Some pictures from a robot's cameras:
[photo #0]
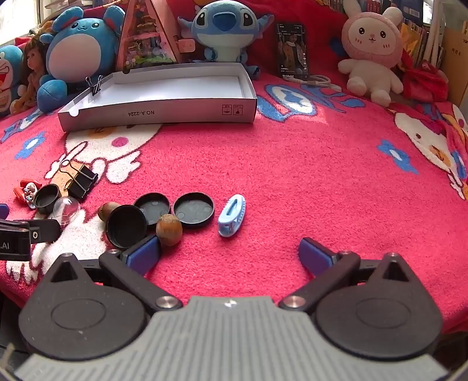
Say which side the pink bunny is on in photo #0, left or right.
Right

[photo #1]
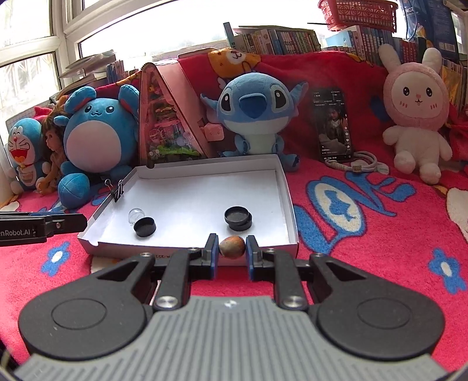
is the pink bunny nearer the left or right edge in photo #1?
Right

